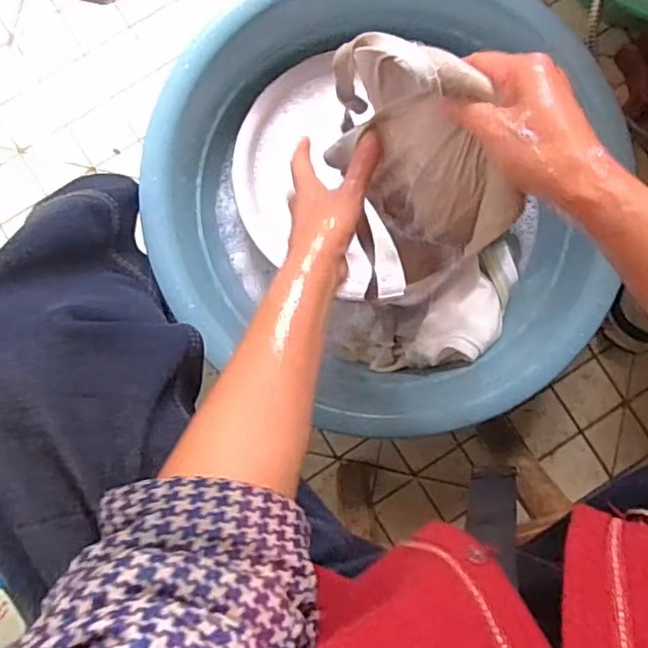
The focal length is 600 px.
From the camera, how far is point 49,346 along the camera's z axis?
1.134ft

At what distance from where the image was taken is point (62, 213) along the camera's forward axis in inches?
19.35

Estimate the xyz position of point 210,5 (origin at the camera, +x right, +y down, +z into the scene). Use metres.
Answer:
(-0.156, -0.444, 0.789)

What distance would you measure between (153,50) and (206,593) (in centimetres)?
74.4

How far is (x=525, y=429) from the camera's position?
779 millimetres

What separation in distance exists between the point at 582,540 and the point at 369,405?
0.34 m

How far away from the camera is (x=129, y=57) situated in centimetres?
80.0

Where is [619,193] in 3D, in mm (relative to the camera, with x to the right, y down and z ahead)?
(154, -69, 296)

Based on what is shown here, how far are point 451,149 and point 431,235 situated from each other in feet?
0.26

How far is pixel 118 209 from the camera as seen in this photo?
56.9 cm

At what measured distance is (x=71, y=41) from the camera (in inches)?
31.61

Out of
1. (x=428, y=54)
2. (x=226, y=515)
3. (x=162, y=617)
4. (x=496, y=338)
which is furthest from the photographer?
(x=496, y=338)

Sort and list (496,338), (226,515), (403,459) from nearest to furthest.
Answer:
(226,515) < (496,338) < (403,459)

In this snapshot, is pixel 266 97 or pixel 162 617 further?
pixel 266 97

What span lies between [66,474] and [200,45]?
1.482 feet

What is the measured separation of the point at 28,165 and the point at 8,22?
20.8cm

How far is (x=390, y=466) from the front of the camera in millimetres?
793

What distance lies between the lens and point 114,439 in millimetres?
350

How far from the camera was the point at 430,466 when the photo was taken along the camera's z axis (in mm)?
791

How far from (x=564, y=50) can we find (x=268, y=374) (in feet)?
1.52

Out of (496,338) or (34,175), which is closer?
(496,338)

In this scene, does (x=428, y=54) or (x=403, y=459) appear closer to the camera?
(x=428, y=54)

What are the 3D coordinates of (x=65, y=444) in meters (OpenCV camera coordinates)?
(-0.134, 0.060, 0.330)
